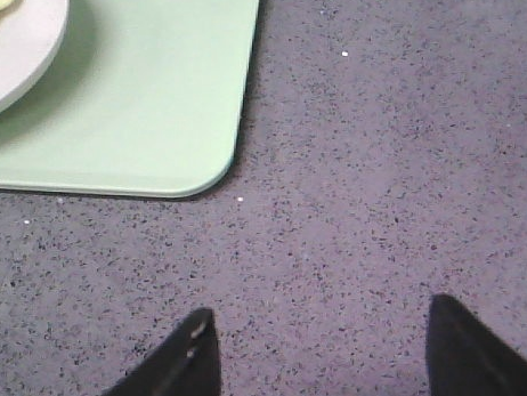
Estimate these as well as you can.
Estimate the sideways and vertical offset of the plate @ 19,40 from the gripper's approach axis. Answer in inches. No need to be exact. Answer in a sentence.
The sideways and vertical offset from the gripper's axis to the plate @ 19,40 is 9 in left and 1 in up.

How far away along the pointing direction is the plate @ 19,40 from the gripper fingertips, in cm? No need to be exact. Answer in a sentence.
Counting only the direction the gripper points, the plate @ 19,40 is ahead of the jaw tips by 32 cm.

